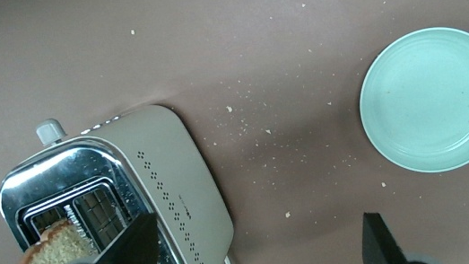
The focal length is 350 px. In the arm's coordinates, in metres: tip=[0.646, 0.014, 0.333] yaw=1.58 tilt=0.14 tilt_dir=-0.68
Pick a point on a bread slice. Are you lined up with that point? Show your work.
Bread slice: at (52, 257)
Going straight down, the gripper lands at: (296, 86)
Gap right in the image ≈ -0.233 m
Gap up in the image ≈ -0.133 m
Image right, in the arm's axes = (cos(yaw), sin(yaw)) = (cos(1.58), sin(1.58)) = (-0.009, 1.000)
Image up, in the arm's axes = (-sin(yaw), cos(yaw)) = (-1.000, -0.009)
Move = gap right × image right + gap up × image up = -0.233 × (-0.009, 1.000) + (-0.133) × (-1.000, -0.009) = (0.135, -0.232) m
Target = tip + move = (0.646, 0.014) + (0.135, -0.232) = (0.781, -0.218) m
Distance to move = √(0.135² + (-0.232)²) = 0.268 m
Lined up (within 0.02 m)? 0.268 ≥ 0.02, so no
